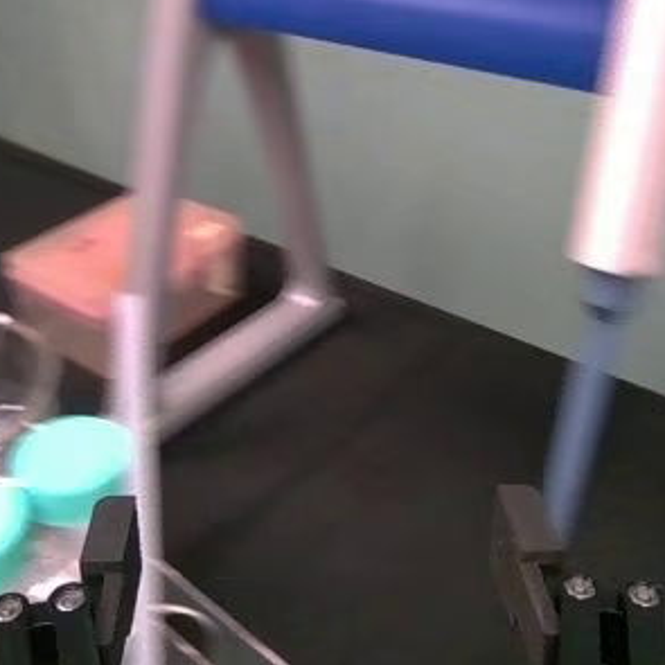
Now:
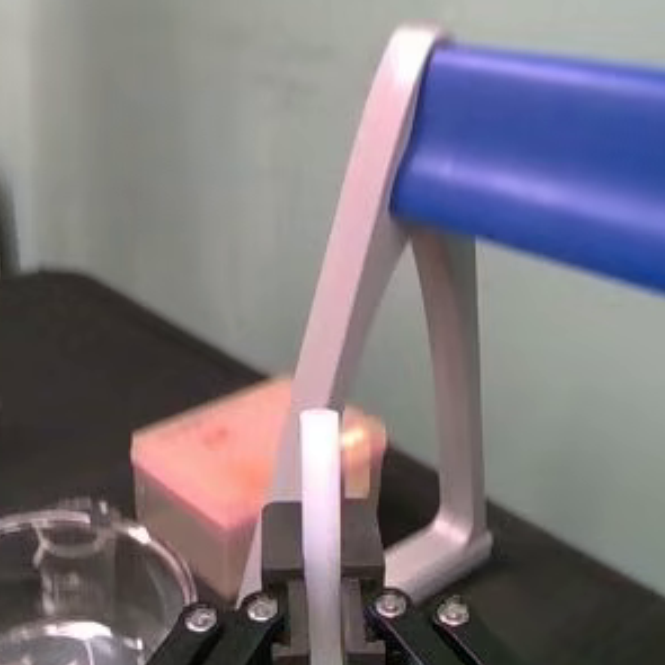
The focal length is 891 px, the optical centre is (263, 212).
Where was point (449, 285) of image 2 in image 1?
[267, 80]
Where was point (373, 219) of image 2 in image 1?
[181, 26]
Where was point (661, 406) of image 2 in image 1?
[497, 177]
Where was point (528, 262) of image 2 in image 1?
[374, 61]
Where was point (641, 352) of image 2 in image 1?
[477, 131]
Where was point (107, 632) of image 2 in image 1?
out of view
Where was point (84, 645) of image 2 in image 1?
out of view
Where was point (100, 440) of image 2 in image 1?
out of view
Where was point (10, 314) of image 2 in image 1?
out of view
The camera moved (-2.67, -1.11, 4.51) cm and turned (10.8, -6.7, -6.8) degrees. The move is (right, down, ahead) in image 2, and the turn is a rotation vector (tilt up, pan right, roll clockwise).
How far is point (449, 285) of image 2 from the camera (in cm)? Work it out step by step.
Match in image 1: (267, 80)
Lens distortion: small
Without the rotation = (267, 80) rotated by (-10.8, 6.7, 6.8) degrees = (377, 256)
Shift in x = 377 - 449 = -72 px
Pixels from centre = 377 - 263 = 114 px
Depth = (focal length × move right - pixels from centre × move ahead) / shift = (891 × (-2.67) - 114 × 4.51) / (-72) = (-2378.97 - 514.14) / (-72) = -2893.11 / (-72) = 40.2 cm
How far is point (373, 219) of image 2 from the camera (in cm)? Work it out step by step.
Match in image 1: (181, 26)
Lens distortion: small
Without the rotation = (181, 26) rotated by (-10.8, 6.7, 6.8) degrees = (298, 195)
Shift in x = 298 - 373 = -75 px
Pixels from centre = 298 - 263 = 35 px
Depth = (focal length × move right - pixels from centre × move ahead) / shift = (891 × (-2.67) - 35 × 4.51) / (-75) = (-2378.97 - 157.85) / (-75) = -2536.82 / (-75) = 33.8 cm
